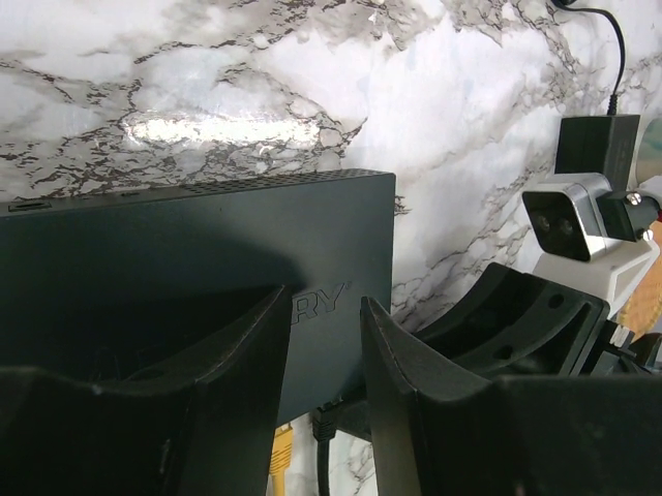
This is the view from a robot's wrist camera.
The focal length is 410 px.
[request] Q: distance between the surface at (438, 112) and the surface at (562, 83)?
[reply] 146 mm
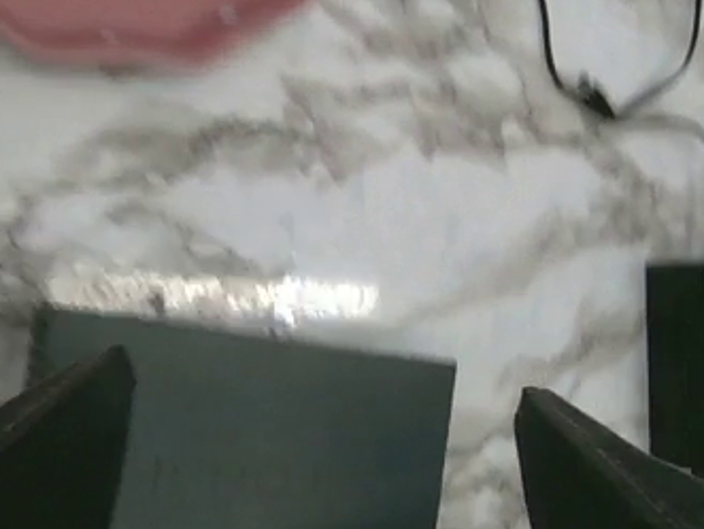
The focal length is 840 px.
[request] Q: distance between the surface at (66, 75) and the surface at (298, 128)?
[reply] 88 mm
